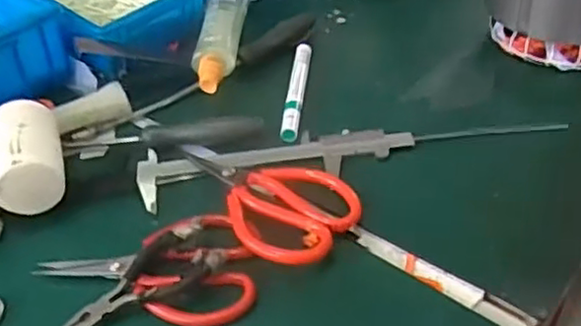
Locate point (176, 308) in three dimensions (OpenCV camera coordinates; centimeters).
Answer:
(-7.7, 9.9, 45.6)

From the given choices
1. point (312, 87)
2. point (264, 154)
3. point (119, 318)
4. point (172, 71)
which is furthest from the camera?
point (172, 71)

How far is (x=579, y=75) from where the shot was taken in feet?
2.107

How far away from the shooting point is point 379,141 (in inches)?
22.19

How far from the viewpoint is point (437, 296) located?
456 millimetres

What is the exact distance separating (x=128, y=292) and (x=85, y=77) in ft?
0.930

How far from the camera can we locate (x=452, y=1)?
29.64 inches

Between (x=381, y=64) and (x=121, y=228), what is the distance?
0.303 metres

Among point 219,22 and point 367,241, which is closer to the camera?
point 367,241

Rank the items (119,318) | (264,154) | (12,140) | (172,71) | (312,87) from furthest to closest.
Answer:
1. (172,71)
2. (312,87)
3. (264,154)
4. (12,140)
5. (119,318)

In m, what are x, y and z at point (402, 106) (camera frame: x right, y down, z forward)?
(0.102, -0.051, 0.612)

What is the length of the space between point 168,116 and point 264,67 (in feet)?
0.345

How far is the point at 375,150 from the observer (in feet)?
1.840

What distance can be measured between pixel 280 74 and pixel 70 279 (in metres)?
0.274

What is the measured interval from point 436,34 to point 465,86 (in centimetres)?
9.7

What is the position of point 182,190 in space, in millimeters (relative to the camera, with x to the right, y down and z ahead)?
(-86, 22, 540)

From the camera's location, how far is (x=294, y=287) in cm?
48.1

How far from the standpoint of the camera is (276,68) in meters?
0.651

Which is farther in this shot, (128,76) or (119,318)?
(128,76)

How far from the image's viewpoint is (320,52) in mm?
695

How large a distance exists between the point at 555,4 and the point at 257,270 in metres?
0.377

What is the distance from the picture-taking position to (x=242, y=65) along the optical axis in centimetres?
65.7

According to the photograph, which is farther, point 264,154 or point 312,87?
point 312,87
